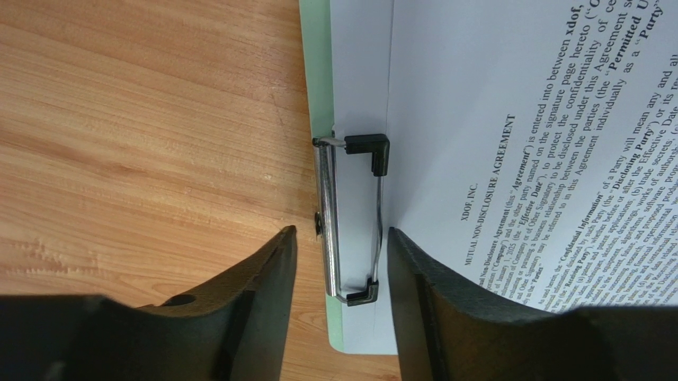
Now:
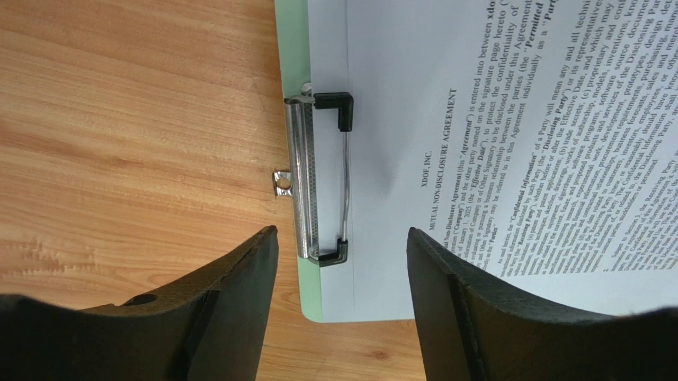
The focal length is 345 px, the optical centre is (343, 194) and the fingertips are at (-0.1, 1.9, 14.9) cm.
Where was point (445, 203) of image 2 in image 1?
[486, 239]
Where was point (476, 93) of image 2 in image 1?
[539, 122]
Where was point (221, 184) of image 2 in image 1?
[231, 200]
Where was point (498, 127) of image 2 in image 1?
[561, 161]
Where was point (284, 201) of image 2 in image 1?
[299, 222]
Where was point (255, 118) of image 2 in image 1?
[271, 132]
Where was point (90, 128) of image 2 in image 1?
[90, 132]
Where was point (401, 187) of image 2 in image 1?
[437, 218]
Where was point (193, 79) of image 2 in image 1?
[202, 85]
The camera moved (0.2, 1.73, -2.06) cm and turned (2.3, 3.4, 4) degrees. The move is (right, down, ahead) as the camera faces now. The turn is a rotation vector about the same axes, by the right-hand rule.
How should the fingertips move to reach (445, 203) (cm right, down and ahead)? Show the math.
Match in image 1: (486, 239)
Lens distortion: small
With the camera's turn undone = (486, 239) rotated by (-2.3, -3.4, -4) degrees = (466, 243)
Shift in y = 243 - 203 = 40 px
Pixels from centre = 243 - 194 = 49 px
Depth = (focal length * move down - pixels from centre * move ahead) / shift = (345 * 1.73 - 49 * (-2.06)) / 40 = (596.85 - (-100.94)) / 40 = 697.79 / 40 = 17.4 cm
Right of the camera = (x - centre x) * depth / focal length = (445 - 343) * 17.4 / 345 = 5.1 cm
Down from the camera = (y - centre y) * depth / focal length = (203 - 194) * 17.4 / 345 = 0.5 cm
From the fingertips = (right, down, depth) - fingertips = (5.1, 0.5, 17.4) - (-0.1, 1.9, 14.9) = (5.2, -1.4, 2.5) cm
Would closing now pinch that exact spot? no
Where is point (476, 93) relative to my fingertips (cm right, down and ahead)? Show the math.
Match in image 1: (539, 122)
Lens distortion: small
With the camera's turn undone = (539, 122) rotated by (-2.3, -3.4, -4) degrees = (507, 126)
Shift in y = 126 - 93 = 33 px
Pixels from centre = 126 - 194 = -68 px
Depth = (focal length * move down - pixels from centre * move ahead) / shift = (345 * 1.73 - (-68) * (-2.06)) / 33 = (596.85 - 140.08) / 33 = 456.77 / 33 = 13.8 cm
Right of the camera = (x - centre x) * depth / focal length = (476 - 343) * 13.8 / 345 = 5.3 cm
Down from the camera = (y - centre y) * depth / focal length = (93 - 194) * 13.8 / 345 = -4.0 cm
From the fingertips = (right, down, depth) - fingertips = (5.3, -4.0, 13.8) - (-0.1, 1.9, 14.9) = (5.4, -5.9, -1.1) cm
Would closing now pinch that exact spot? no
